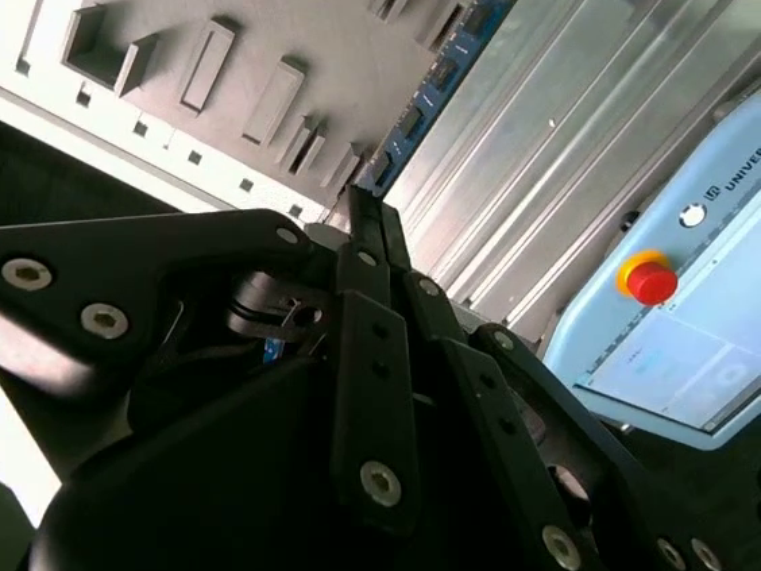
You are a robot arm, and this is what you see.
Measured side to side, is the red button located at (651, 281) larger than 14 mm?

Yes

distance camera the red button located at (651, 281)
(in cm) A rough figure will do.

35 cm

